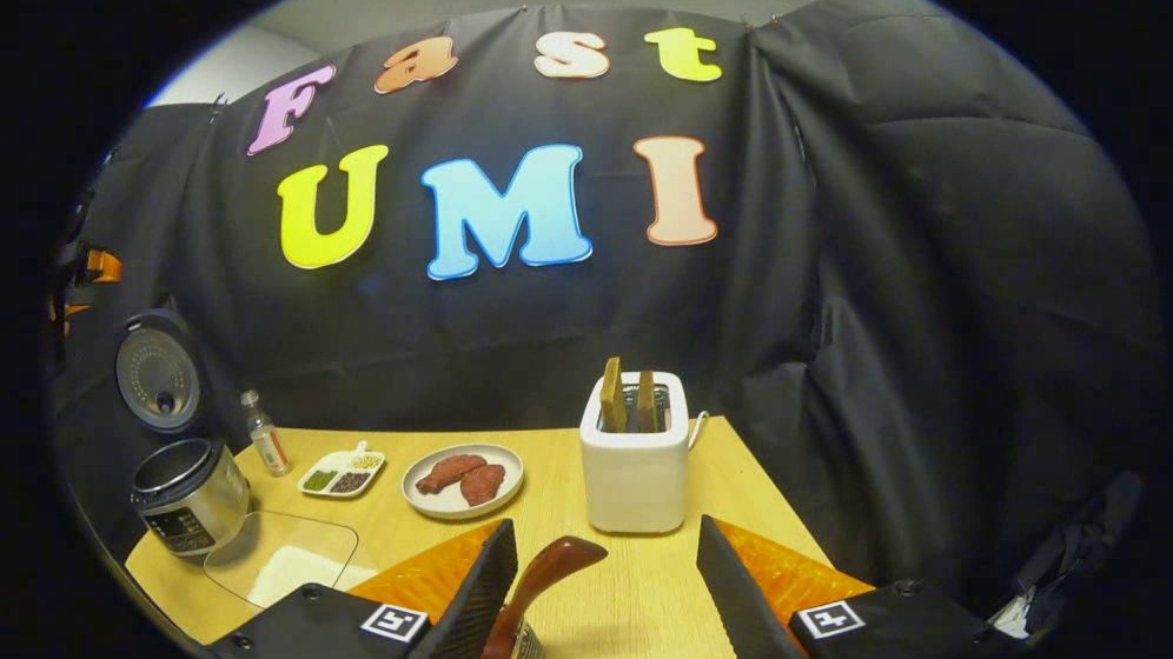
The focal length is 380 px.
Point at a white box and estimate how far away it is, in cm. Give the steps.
Pixel: (631, 459)
Opposite edges: (582, 452), (687, 452)
Span in the image = 687 − 582 = 105 px
Actual span ≈ 11.8 cm
Distance = focal length × actual span ÷ span in the image = 380 × 11.8 ÷ 105 = 42.7 cm
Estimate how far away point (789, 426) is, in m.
0.861
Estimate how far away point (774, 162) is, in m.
0.757
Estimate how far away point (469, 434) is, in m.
0.754
